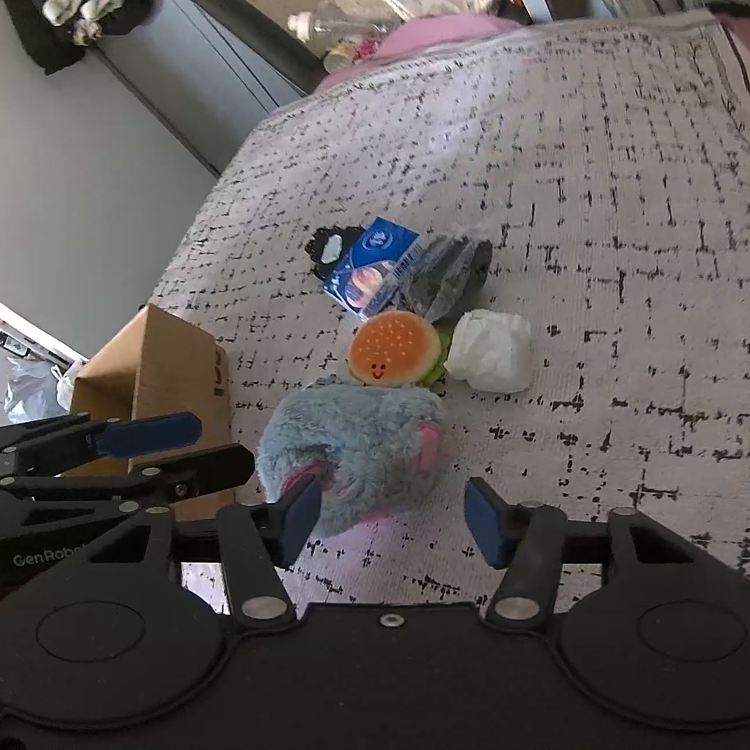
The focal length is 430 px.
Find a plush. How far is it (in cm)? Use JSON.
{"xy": [371, 443], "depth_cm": 19.1}
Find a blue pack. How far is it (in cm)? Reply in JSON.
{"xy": [365, 280], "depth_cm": 29.5}
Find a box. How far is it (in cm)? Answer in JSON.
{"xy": [163, 366], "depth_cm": 30.1}
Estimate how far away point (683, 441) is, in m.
0.179
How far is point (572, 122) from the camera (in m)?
0.298
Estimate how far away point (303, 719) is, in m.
0.036
